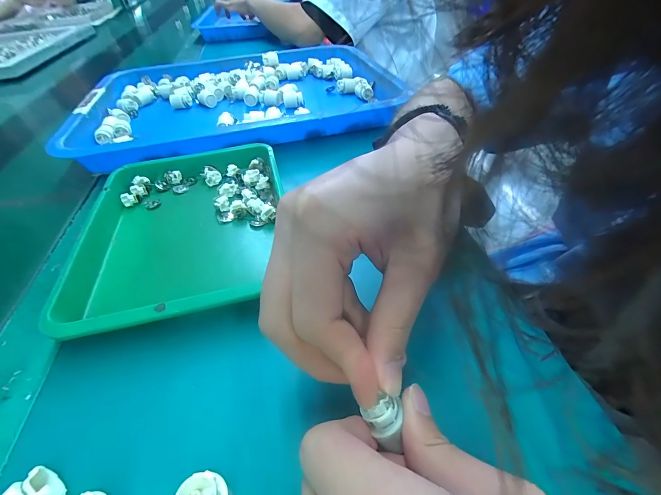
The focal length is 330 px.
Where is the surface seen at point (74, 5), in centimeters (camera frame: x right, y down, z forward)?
(-93.1, -88.0, 120.7)

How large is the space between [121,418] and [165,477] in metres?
0.042

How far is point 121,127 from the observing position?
42.1cm

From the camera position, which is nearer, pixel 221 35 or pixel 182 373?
pixel 182 373

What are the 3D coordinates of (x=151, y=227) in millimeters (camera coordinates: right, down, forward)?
(-165, -19, 306)

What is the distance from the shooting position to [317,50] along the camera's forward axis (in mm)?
601

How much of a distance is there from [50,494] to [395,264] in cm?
18.4

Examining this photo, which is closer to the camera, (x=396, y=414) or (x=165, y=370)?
(x=396, y=414)

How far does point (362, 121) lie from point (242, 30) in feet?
2.038

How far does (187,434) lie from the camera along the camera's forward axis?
194 mm

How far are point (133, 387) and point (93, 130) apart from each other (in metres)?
0.361

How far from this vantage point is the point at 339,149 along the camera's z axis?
1.459ft

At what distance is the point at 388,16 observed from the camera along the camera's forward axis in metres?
0.808

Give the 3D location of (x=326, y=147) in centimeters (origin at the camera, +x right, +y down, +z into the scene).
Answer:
(-0.6, -13.2, 43.8)

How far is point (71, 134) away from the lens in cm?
38.0

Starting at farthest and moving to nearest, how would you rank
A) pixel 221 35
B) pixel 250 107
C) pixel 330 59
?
1. pixel 221 35
2. pixel 330 59
3. pixel 250 107

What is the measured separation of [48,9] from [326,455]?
68.37 inches

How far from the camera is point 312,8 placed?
0.691 metres

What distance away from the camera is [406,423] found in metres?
0.147

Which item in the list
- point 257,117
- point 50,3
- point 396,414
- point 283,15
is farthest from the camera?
point 50,3

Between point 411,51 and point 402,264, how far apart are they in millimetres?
938

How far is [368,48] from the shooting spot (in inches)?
32.06

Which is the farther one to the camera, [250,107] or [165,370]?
[250,107]
